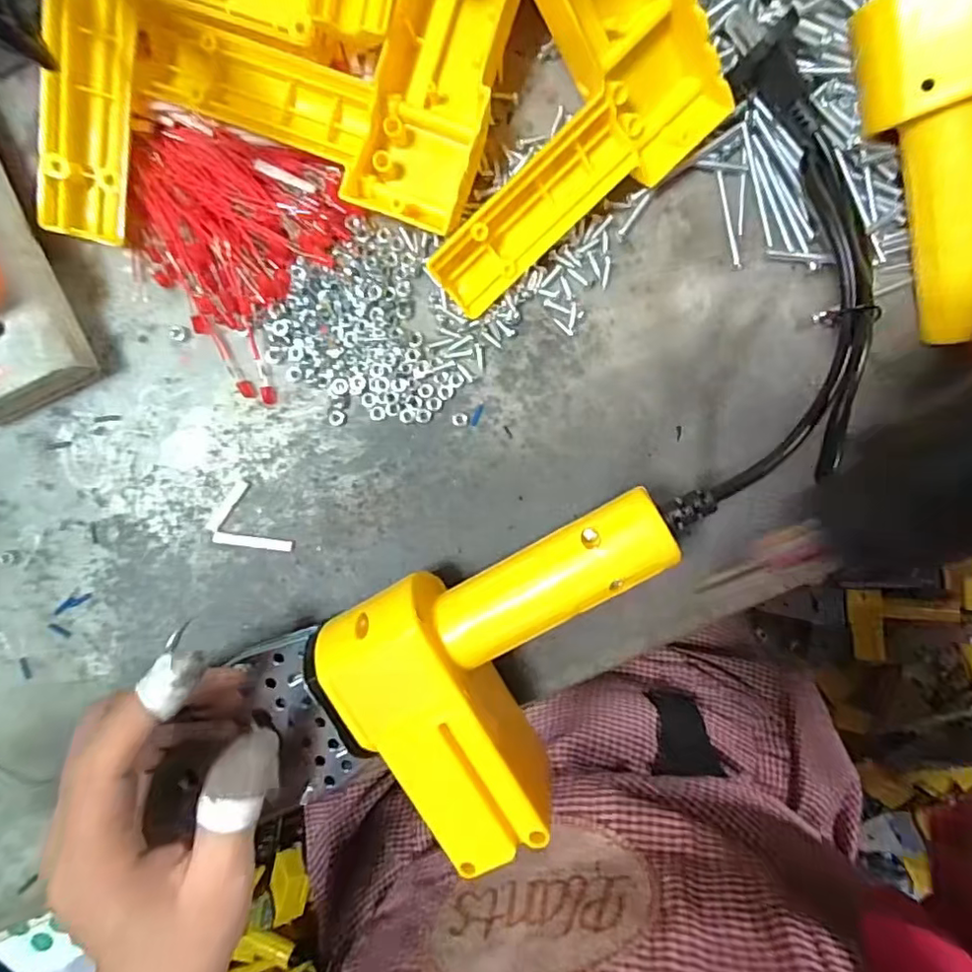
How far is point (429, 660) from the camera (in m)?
0.217
